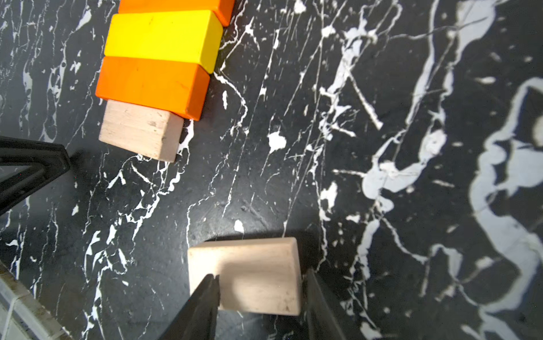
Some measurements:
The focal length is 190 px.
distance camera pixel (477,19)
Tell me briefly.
Approximately 9.0 centimeters.

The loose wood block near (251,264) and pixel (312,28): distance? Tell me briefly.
~12.2 centimeters

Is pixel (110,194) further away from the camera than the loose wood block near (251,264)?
yes

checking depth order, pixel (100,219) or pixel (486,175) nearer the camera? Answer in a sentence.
Pixel (486,175) is nearer the lens.

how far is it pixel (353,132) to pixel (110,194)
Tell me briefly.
~17.6 centimeters

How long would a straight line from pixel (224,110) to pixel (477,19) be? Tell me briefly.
Roughly 12.7 centimeters in a straight line.

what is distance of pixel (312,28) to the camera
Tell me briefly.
About 11.0 centimeters from the camera.

